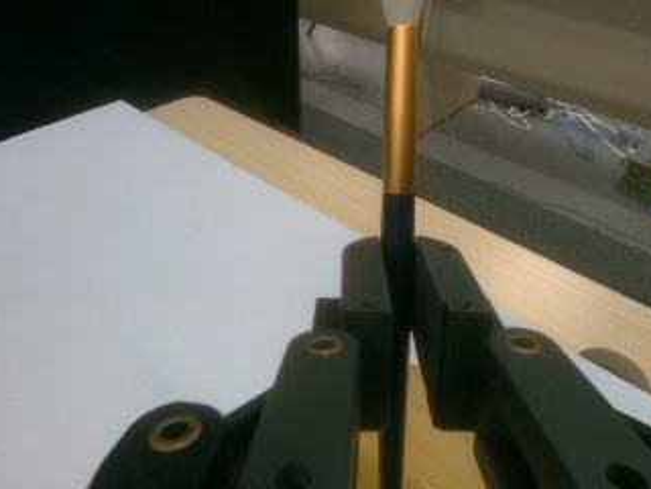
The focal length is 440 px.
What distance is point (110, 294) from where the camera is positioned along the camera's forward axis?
30.5 cm

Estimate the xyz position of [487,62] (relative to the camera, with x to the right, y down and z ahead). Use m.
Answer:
(0.516, -0.581, 1.373)

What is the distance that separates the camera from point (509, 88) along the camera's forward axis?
193.7cm

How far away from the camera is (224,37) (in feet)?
3.96

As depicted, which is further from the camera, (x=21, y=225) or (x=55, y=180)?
(x=55, y=180)

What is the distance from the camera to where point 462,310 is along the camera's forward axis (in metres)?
0.07

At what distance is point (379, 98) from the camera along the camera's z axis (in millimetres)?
1980

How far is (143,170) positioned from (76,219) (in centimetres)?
7.4

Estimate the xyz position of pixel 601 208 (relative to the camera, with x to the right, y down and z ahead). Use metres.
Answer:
(0.958, -0.124, 1.469)

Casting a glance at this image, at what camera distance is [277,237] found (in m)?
0.35

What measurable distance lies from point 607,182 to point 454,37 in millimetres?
797

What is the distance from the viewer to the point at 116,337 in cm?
28.0

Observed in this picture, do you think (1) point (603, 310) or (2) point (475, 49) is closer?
(1) point (603, 310)

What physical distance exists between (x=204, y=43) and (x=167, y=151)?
2.874 feet

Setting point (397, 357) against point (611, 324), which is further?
point (611, 324)

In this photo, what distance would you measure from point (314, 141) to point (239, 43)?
545 mm

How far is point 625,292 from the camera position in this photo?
121.3 centimetres

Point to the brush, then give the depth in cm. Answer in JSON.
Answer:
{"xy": [397, 153], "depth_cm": 8.2}
